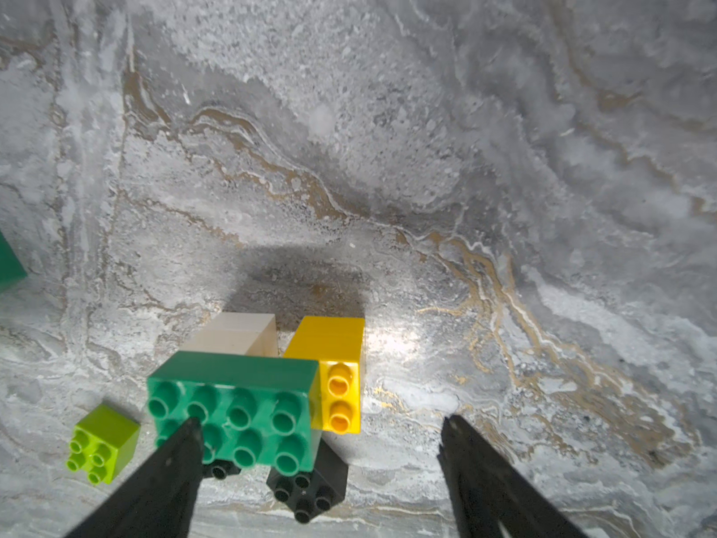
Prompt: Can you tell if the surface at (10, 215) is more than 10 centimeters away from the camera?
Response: yes

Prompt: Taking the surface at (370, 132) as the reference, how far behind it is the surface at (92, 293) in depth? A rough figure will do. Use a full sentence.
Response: Along the optical axis, the surface at (92, 293) is offset behind the surface at (370, 132) by 3 centimeters.

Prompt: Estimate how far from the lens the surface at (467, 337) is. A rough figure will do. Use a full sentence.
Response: The distance between the lens and the surface at (467, 337) is 15 centimeters.

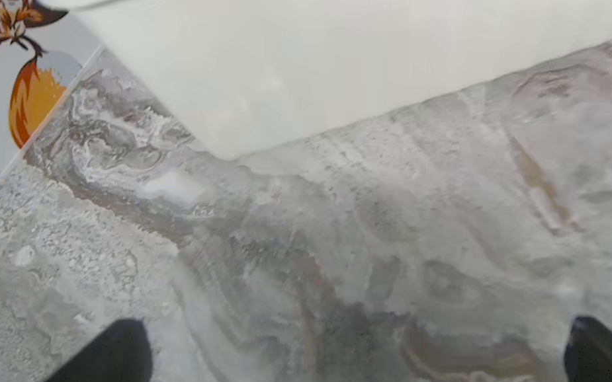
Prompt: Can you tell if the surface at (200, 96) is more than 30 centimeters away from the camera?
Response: no

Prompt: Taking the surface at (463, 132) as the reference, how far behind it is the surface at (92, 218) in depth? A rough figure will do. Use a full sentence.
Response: Along the optical axis, the surface at (92, 218) is offset behind the surface at (463, 132) by 4 centimeters.

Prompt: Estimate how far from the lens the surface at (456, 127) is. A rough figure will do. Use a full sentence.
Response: The distance between the lens and the surface at (456, 127) is 22 centimeters.

